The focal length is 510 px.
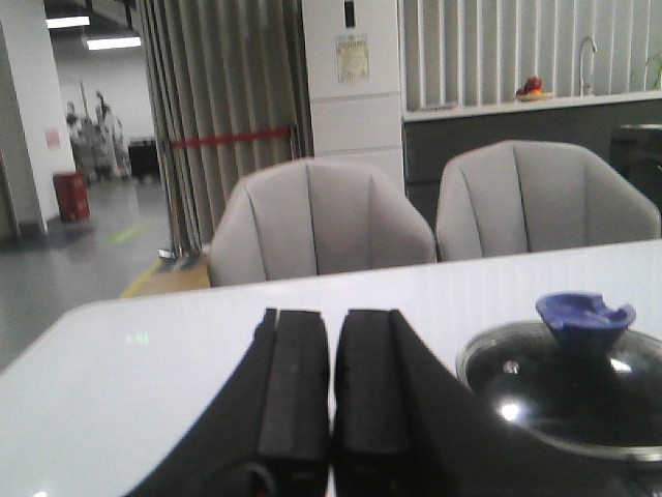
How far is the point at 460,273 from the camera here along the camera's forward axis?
846 mm

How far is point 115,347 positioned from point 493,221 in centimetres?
86.8

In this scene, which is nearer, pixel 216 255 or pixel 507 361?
pixel 507 361

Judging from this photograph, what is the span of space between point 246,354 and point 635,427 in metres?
0.298

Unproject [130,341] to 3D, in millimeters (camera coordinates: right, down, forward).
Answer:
(-267, 153, 677)

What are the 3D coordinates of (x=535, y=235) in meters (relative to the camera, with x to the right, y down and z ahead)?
(0.485, 0.024, 1.217)

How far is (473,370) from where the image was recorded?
0.392 m

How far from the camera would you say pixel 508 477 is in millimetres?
63

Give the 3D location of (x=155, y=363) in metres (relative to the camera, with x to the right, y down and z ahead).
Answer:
(-0.215, 0.168, 0.622)

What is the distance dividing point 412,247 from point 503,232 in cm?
25.5

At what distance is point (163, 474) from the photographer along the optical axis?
0.213 feet

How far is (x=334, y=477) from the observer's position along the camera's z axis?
3.22 inches

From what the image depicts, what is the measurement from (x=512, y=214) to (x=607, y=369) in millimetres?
914

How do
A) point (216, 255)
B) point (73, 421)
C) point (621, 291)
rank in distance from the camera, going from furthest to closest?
point (216, 255) > point (621, 291) > point (73, 421)

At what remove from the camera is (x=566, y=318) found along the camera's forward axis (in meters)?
0.349

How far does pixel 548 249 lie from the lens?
1208 mm

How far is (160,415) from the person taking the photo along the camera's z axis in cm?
52.2

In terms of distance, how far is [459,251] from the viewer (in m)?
1.116

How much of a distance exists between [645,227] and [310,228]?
0.731 meters

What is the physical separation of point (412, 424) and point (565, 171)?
124.9cm

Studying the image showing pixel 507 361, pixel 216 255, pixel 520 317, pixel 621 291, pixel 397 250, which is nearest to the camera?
pixel 507 361

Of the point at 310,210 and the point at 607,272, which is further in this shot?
the point at 310,210

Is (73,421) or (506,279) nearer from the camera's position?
(73,421)
